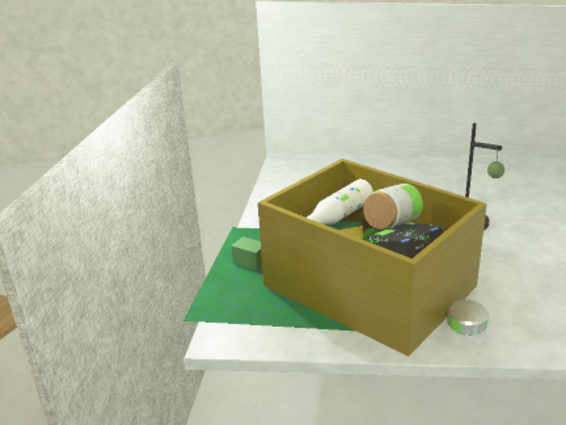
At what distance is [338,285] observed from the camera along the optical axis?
1265 millimetres

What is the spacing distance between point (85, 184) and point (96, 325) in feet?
1.130

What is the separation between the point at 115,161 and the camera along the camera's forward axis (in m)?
1.620

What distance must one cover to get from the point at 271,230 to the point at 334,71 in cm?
84.0

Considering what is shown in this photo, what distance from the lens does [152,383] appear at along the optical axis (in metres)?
1.930

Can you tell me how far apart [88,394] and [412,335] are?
2.611 feet

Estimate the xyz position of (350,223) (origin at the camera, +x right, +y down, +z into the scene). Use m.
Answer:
(0.156, 0.026, 1.398)

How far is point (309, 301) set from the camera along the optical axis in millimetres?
1352

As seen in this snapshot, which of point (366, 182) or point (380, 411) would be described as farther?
point (380, 411)

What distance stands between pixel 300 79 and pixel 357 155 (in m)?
0.321

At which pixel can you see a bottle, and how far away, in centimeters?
(342, 203), 137.8 centimeters

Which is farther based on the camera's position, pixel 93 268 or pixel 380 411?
pixel 380 411

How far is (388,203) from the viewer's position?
50.15 inches

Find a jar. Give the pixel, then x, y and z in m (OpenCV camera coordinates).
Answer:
(392, 206), at (0.231, -0.012, 1.268)

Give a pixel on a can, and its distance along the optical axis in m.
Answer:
(468, 318), 1.240 m

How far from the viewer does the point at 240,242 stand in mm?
1529

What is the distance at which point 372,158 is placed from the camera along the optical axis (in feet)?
6.787

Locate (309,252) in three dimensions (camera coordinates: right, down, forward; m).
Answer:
(0.058, 0.084, 1.288)

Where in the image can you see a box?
(406,238)

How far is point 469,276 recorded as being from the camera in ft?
4.380
